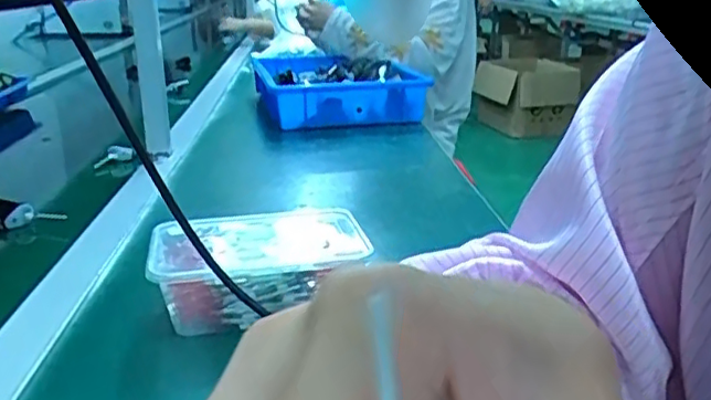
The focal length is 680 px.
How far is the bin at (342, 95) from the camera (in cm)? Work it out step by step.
Endpoints: (256, 88), (433, 82)
Actual size ≈ 35.0 cm
Size in pixels = √((433 - 256)² + (88 - 82)²) = 177 px
Depth = focal length · actual size / size in pixels = 680 · 35.0 / 177 = 134.5 cm
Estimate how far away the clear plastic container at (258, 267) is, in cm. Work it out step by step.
Endpoints: (144, 274), (373, 252)
Actual size ≈ 18.8 cm
Size in pixels = √((373 - 144)² + (274 - 252)²) = 230 px
Depth = focal length · actual size / size in pixels = 680 · 18.8 / 230 = 55.6 cm
